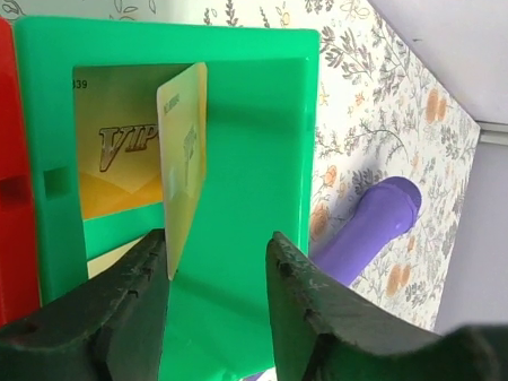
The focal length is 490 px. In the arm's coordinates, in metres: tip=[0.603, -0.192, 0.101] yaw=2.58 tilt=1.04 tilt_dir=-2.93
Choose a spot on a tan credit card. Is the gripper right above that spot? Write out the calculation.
Tan credit card: at (115, 91)
Where the gripper would land: (117, 210)
Gap right in the image ≈ 0.001 m
Gap up in the image ≈ 0.043 m
Image right, in the arm's axes = (cos(yaw), sin(yaw)) = (cos(2.58), sin(2.58)) = (-0.846, 0.533)
Image up, in the arm's axes = (-sin(yaw), cos(yaw)) = (-0.533, -0.846)
Move = gap right * image right + gap up * image up = 0.001 * (-0.846, 0.533) + 0.043 * (-0.533, -0.846) = (-0.024, -0.036) m
New position = tip + move = (0.603, -0.192) + (-0.024, -0.036) = (0.579, -0.228) m
Distance to move = sqrt((-0.024)^2 + (-0.036)^2) = 0.043 m
Lined up (within 0.02 m)? 0.043 >= 0.02, so no
